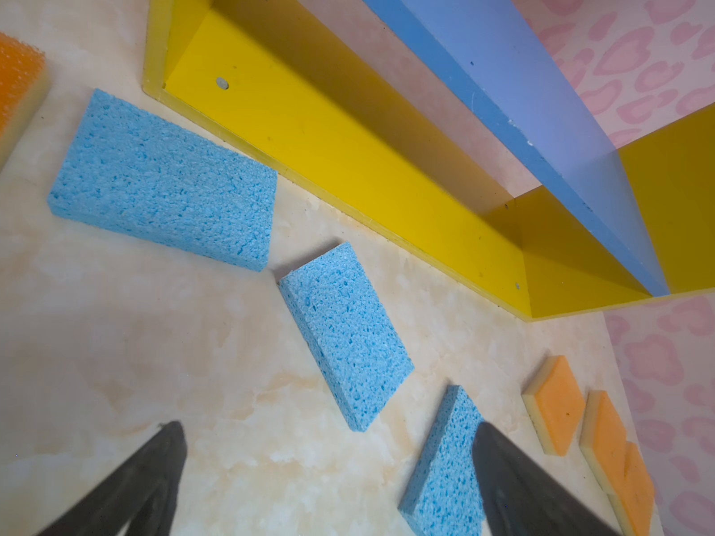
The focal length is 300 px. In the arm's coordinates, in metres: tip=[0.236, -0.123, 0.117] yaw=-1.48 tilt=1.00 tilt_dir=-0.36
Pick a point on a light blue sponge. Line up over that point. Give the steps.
Light blue sponge: at (440, 505)
Where the gripper would land: (218, 423)
Error right in the picture ≈ 0.175 m
Error up in the picture ≈ -0.060 m
Picture right, in the arm's axes = (cos(yaw), sin(yaw)) = (cos(-1.48), sin(-1.48)) = (0.091, -0.996)
Picture up, in the arm's axes = (-sin(yaw), cos(yaw)) = (0.996, 0.091)
Move = error right * picture right + error up * picture up = 0.175 * (0.091, -0.996) + (-0.060) * (0.996, 0.091) = (-0.044, -0.180) m
New position = tip + move = (0.236, -0.123) + (-0.044, -0.180) = (0.192, -0.303) m
Length of the move = sqrt((-0.044)^2 + (-0.180)^2) = 0.185 m
Lined up to begin with (within 0.02 m)? 0.185 >= 0.02, so no
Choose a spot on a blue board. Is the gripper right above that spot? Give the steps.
Blue board: at (473, 39)
Where the gripper would land: (218, 423)
Error right in the picture ≈ 0.086 m
Error up in the picture ≈ 0.206 m
Picture right, in the arm's axes = (cos(yaw), sin(yaw)) = (cos(-1.48), sin(-1.48)) = (0.091, -0.996)
Picture up, in the arm's axes = (-sin(yaw), cos(yaw)) = (0.996, 0.091)
Move = error right * picture right + error up * picture up = 0.086 * (0.091, -0.996) + 0.206 * (0.996, 0.091) = (0.213, -0.067) m
New position = tip + move = (0.236, -0.123) + (0.213, -0.067) = (0.449, -0.190) m
Length of the move = sqrt(0.213^2 + (-0.067)^2) = 0.223 m
Lined up (within 0.02 m)? 0.223 >= 0.02, so no
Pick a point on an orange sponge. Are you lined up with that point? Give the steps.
Orange sponge: at (553, 399)
Where the gripper would land: (218, 423)
Error right in the picture ≈ 0.397 m
Error up in the picture ≈ 0.012 m
Picture right, in the arm's axes = (cos(yaw), sin(yaw)) = (cos(-1.48), sin(-1.48)) = (0.091, -0.996)
Picture up, in the arm's axes = (-sin(yaw), cos(yaw)) = (0.996, 0.091)
Move = error right * picture right + error up * picture up = 0.397 * (0.091, -0.996) + 0.012 * (0.996, 0.091) = (0.048, -0.394) m
New position = tip + move = (0.236, -0.123) + (0.048, -0.394) = (0.284, -0.517) m
Length of the move = sqrt(0.048^2 + (-0.394)^2) = 0.397 m
Lined up (within 0.02 m)? 0.397 >= 0.02, so no
